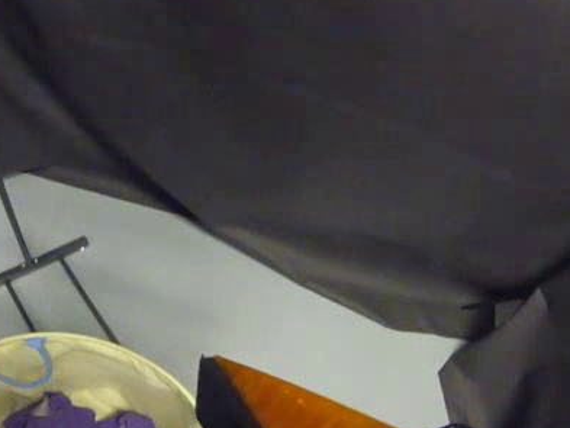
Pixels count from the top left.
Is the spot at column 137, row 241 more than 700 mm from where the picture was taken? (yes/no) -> yes
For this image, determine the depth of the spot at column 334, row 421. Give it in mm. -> 118 mm
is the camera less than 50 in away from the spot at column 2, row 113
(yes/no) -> yes
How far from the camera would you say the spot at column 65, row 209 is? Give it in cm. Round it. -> 94 cm
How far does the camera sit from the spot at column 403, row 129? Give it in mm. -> 704 mm
